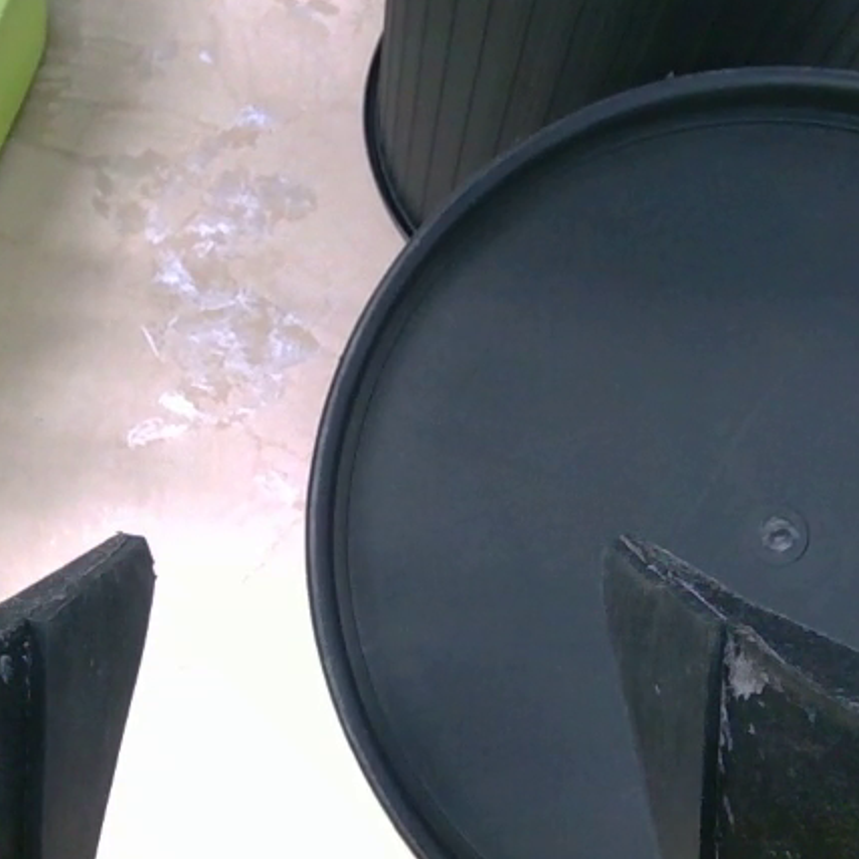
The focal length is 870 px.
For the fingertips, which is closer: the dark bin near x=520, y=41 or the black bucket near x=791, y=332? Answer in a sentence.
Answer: The fingertips lie closer to one of the dark bin near x=520, y=41 and the black bucket near x=791, y=332: the black bucket.
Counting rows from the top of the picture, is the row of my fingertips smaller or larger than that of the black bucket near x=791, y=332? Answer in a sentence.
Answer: The row number is larger for the fingertips.
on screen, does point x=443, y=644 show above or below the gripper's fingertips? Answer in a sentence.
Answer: In the picture, point x=443, y=644 is below the gripper's fingertips.
